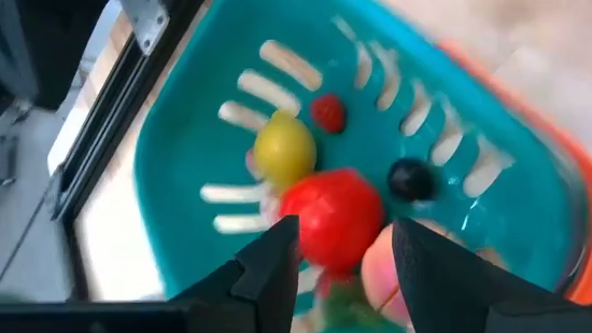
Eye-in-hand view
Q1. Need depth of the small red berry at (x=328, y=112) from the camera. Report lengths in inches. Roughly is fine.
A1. 9 inches

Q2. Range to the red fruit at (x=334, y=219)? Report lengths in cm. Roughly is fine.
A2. 19 centimetres

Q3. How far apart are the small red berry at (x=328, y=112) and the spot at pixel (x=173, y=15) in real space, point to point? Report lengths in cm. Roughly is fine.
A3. 24 centimetres

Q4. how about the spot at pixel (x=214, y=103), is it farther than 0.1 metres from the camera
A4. yes

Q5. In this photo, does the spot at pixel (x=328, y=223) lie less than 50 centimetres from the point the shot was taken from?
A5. yes

